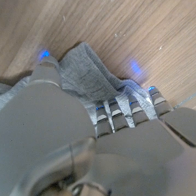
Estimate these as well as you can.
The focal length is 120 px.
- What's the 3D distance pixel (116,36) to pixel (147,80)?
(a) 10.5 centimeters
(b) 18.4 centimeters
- (a)
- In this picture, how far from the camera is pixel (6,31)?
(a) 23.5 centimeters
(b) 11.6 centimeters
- (b)
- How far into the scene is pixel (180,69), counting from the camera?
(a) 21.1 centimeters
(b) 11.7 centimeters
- (a)
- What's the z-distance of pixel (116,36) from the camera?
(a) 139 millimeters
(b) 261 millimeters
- (a)
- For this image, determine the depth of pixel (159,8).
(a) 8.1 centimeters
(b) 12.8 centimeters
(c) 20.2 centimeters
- (b)
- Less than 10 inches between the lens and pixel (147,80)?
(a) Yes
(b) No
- (a)
